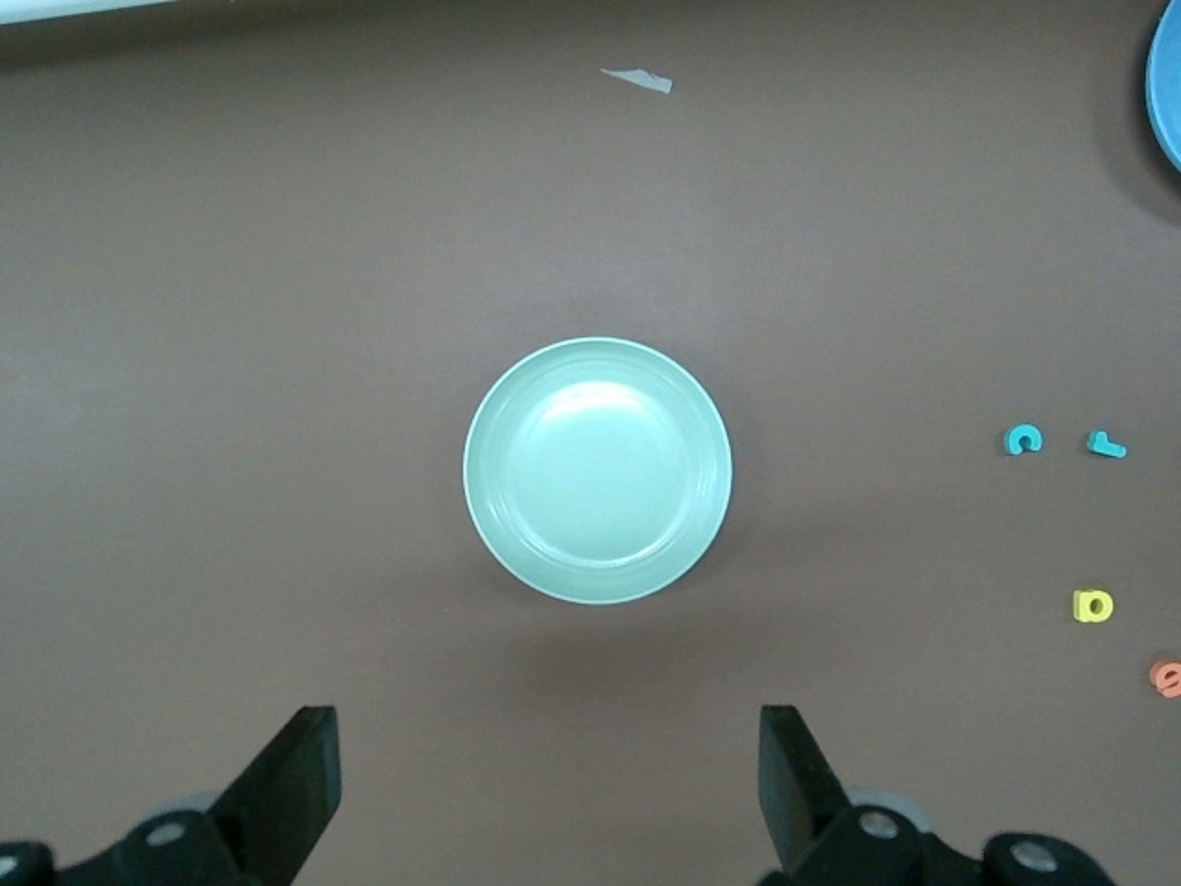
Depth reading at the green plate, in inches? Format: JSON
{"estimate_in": 21.4}

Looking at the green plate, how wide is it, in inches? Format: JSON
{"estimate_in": 7.8}

